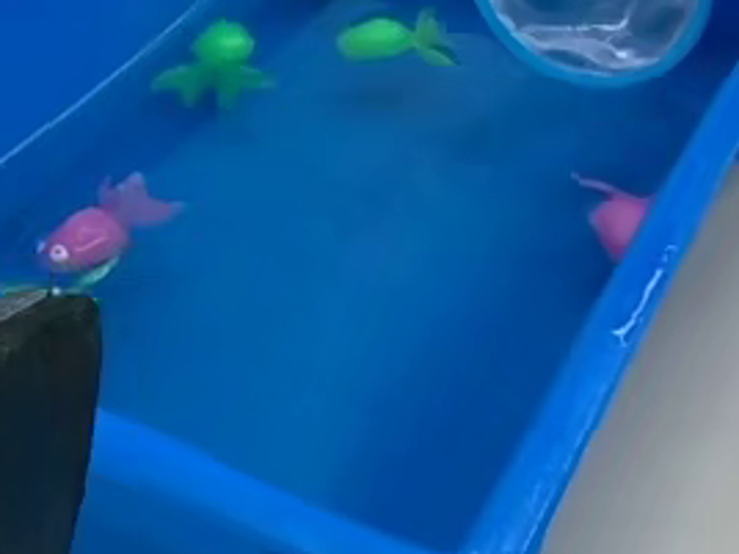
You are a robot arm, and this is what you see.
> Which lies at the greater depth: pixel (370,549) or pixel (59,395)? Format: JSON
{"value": "pixel (370,549)"}
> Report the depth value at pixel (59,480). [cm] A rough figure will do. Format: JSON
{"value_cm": 9}
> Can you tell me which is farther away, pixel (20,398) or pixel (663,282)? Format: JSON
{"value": "pixel (663,282)"}
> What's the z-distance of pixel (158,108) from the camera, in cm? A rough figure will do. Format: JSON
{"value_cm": 33}
